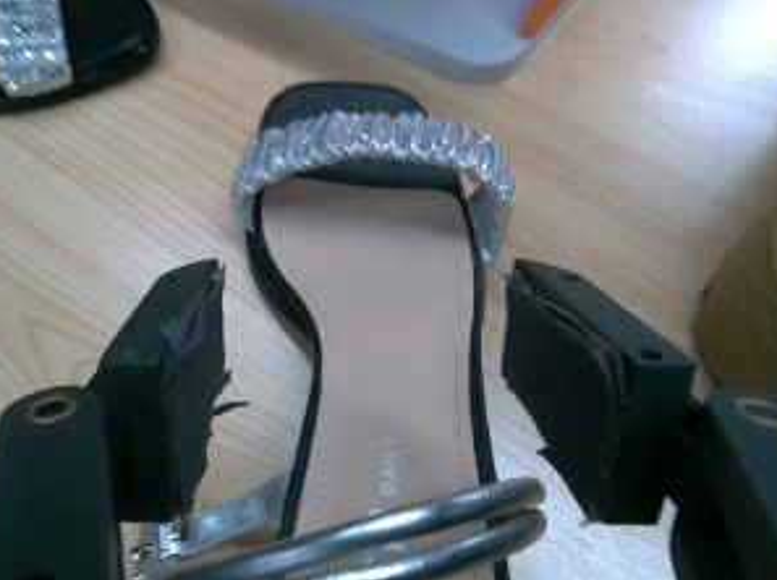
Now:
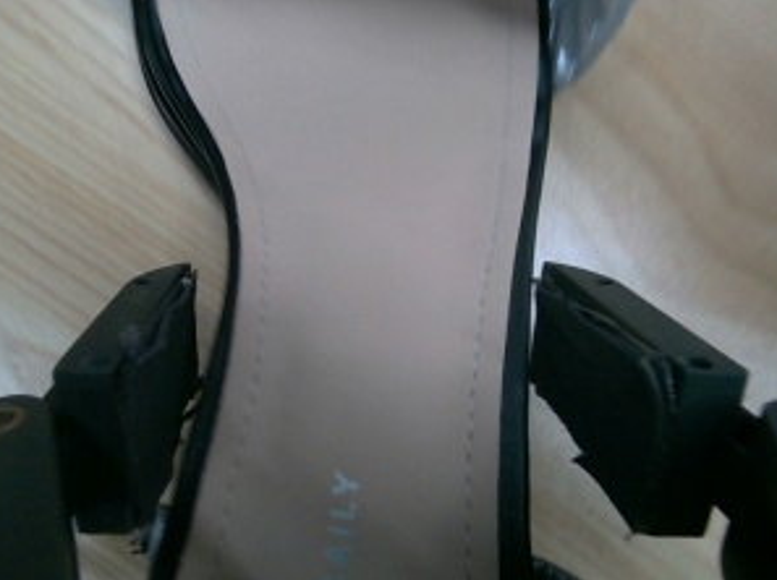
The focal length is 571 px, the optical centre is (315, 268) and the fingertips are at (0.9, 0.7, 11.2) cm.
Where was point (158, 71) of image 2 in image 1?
[265, 269]
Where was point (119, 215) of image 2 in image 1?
[236, 353]
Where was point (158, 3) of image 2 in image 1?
[264, 235]
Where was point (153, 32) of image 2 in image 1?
[261, 249]
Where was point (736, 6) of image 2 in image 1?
[577, 228]
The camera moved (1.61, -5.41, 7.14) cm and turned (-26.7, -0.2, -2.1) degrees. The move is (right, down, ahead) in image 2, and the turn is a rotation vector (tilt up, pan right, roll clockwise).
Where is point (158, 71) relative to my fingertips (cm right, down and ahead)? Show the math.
Match in image 1: (265, 269)
Lens distortion: small
Corrected for the turn = (265, 269) rotated by (26.7, 0.2, 2.1) degrees = (267, -20)
Parallax in x = 267 - 158 = 109 px
Pixels from centre = 267 - 315 = -48 px
Depth = (focal length * move right - pixels from centre * move ahead) / parallax = (571 * 1.61 - (-48) * 7.14) / 109 = (919.31 - (-342.72)) / 109 = 1262.03 / 109 = 11.6 cm
Right of the camera = (x - centre x) * depth / focal length = (158 - 315) * 11.6 / 571 = -3.2 cm
Down from the camera = (y - centre y) * depth / focal length = (71 - 268) * 11.6 / 571 = -4.0 cm
From the fingertips = (right, down, depth) - fingertips = (-3.2, -4.0, 11.6) - (0.9, 0.7, 11.2) = (-4.1, -4.7, 0.4) cm
If I closed now, would that point be between the fingertips? no
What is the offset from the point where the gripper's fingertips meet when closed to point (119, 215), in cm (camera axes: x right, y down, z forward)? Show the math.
Match in image 1: (236, 353)
Lens distortion: small
Corrected for the turn = (236, 353) rotated by (26.7, 0.2, 2.1) degrees = (237, 77)
Parallax in y = 77 - 215 = -138 px
Pixels from centre = 77 - 268 = -191 px
Depth = (focal length * move down - pixels from centre * move ahead) / parallax = (571 * (-5.41) - (-191) * 7.14) / (-138) = (-3089.11 - (-1363.74)) / (-138) = -1725.37 / (-138) = 12.5 cm
Right of the camera = (x - centre x) * depth / focal length = (119 - 315) * 12.5 / 571 = -4.3 cm
Down from the camera = (y - centre y) * depth / focal length = (215 - 268) * 12.5 / 571 = -1.2 cm
From the fingertips = (right, down, depth) - fingertips = (-4.3, -1.2, 12.5) - (0.9, 0.7, 11.2) = (-5.2, -1.9, 1.3) cm
If I closed now, would that point be between the fingertips? no
